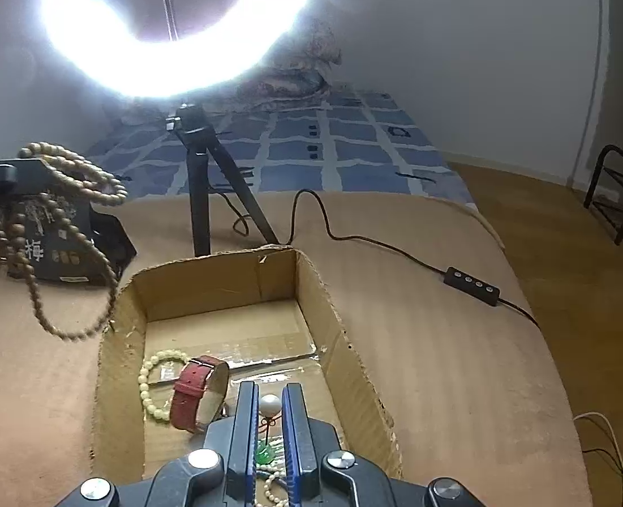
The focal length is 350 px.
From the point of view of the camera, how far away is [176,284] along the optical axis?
1.010ft

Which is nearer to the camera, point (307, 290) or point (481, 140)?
point (307, 290)

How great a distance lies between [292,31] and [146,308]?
2.905 ft

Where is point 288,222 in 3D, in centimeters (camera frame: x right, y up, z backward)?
(-3.1, 4.3, -47.6)

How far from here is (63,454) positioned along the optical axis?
0.644ft

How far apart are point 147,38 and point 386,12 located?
136.1 cm

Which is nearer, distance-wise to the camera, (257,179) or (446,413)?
(446,413)

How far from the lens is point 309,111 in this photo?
1026mm

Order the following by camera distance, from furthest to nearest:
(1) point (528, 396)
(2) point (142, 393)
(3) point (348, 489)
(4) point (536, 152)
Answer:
1. (4) point (536, 152)
2. (1) point (528, 396)
3. (2) point (142, 393)
4. (3) point (348, 489)

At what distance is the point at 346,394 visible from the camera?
0.772ft

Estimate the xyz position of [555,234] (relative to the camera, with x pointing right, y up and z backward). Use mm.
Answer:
(1006, 112, -1170)

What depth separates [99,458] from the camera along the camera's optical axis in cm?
15.4

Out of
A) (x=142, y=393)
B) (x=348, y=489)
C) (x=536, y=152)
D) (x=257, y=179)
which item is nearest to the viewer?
(x=348, y=489)

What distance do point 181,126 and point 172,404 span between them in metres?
0.25

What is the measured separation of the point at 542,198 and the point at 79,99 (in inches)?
76.32

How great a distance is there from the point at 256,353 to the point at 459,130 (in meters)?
1.62

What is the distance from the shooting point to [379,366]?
0.959ft

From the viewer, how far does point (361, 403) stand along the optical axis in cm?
21.4

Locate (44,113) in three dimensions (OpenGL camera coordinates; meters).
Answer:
(-0.706, 0.422, -0.694)

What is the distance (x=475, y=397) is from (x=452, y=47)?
1.55m

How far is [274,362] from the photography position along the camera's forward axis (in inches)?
11.21

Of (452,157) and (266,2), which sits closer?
(266,2)

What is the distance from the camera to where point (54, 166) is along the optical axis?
142mm
